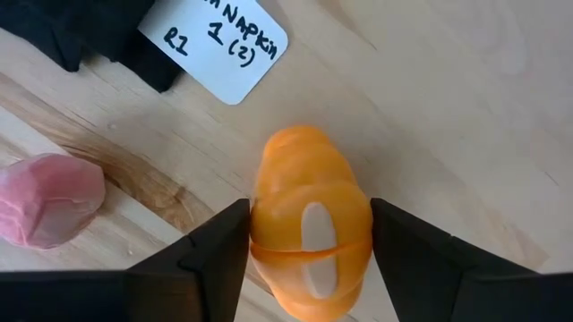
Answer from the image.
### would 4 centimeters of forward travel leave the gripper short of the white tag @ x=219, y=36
no

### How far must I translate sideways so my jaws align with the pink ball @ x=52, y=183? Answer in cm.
8 centimeters left

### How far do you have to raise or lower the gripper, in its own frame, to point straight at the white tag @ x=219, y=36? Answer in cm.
6 centimeters up

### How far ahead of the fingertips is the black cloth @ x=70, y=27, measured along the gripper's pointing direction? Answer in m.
~0.01 meters

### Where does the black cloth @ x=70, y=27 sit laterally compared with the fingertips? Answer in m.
0.08 meters left

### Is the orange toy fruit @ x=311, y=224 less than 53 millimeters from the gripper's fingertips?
yes

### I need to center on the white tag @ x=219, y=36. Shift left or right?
left

